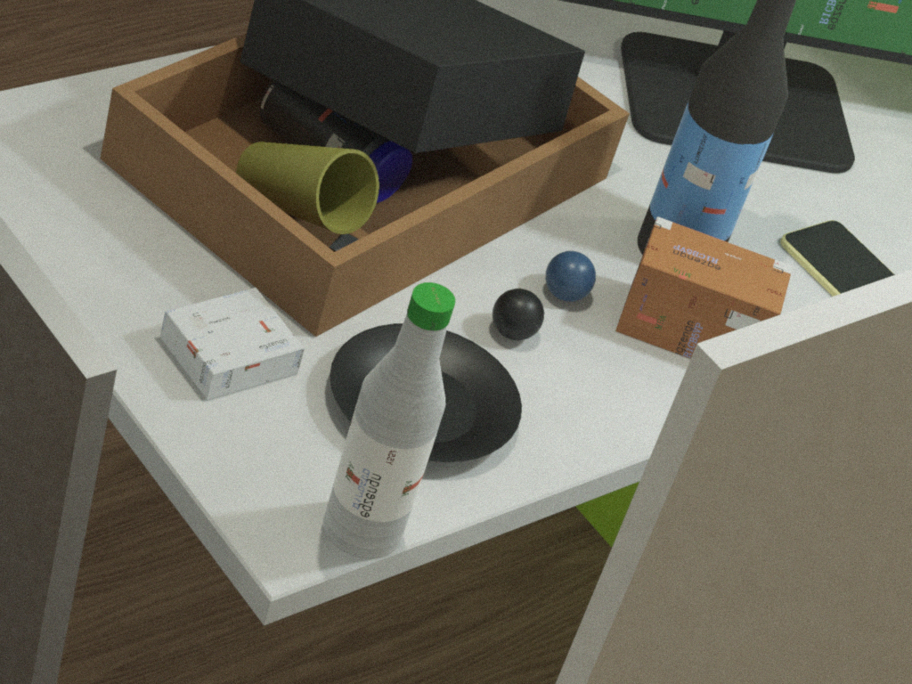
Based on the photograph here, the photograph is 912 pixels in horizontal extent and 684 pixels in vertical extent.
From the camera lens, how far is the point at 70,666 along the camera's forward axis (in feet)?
8.71

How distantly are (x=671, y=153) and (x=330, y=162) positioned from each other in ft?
1.01

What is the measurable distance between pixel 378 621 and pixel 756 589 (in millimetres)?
1470

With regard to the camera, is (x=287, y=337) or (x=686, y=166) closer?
(x=287, y=337)

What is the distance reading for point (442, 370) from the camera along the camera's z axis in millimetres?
1842

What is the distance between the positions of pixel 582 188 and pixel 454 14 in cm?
19.8

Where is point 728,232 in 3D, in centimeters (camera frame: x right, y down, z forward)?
(23.6, -9.5, 199.2)

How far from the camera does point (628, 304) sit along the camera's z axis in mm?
1914

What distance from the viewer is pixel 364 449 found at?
5.297 ft

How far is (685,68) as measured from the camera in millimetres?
2237

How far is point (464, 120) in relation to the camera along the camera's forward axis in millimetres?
1894

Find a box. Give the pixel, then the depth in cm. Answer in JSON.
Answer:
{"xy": [699, 289], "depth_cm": 188.6}

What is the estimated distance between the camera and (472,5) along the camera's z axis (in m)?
2.03

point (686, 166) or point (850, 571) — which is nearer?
point (850, 571)

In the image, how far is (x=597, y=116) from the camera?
205.2cm

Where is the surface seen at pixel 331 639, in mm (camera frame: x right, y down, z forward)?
(-149, 358, 2778)

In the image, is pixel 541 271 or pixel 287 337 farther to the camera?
pixel 541 271

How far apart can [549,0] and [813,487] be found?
1.05 metres
